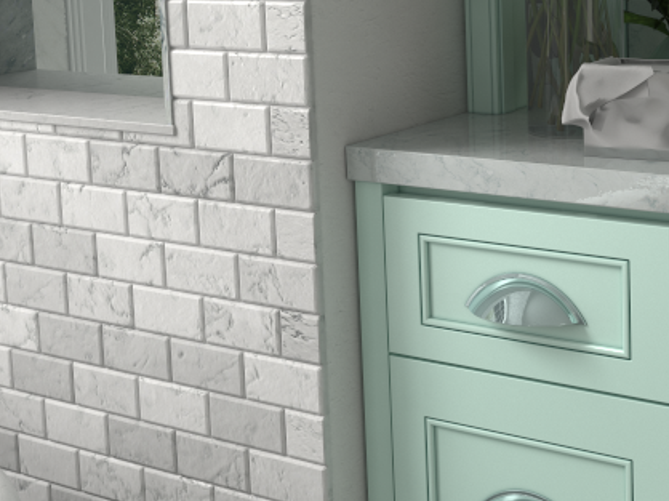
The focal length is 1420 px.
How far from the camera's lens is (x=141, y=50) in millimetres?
2182

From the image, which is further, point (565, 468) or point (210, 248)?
point (210, 248)

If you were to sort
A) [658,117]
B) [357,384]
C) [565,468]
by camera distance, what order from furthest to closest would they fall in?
[357,384], [565,468], [658,117]

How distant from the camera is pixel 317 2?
1760 mm

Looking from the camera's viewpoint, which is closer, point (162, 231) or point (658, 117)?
point (658, 117)

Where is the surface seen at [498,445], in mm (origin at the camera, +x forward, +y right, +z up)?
(1812, 207, -243)

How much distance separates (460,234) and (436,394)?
0.72 feet

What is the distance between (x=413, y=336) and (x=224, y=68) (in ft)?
1.39

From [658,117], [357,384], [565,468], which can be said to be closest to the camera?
[658,117]

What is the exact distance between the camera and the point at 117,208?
2.02 meters

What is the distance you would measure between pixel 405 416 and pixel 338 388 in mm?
95

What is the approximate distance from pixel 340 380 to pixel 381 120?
1.13 ft

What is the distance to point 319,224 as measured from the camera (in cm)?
182

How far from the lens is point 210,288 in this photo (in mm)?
1943

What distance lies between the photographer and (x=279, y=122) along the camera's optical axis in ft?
5.92

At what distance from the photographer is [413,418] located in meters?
1.88

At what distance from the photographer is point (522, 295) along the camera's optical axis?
171cm

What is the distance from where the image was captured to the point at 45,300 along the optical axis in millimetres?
2155

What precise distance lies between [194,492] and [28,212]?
476mm

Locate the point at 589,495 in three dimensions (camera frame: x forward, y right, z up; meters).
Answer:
(1.74, 0.31, -0.29)

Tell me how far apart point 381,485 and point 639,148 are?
60 cm

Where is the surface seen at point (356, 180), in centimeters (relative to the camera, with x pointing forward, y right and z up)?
(184, 3, 9)

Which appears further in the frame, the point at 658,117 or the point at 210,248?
the point at 210,248
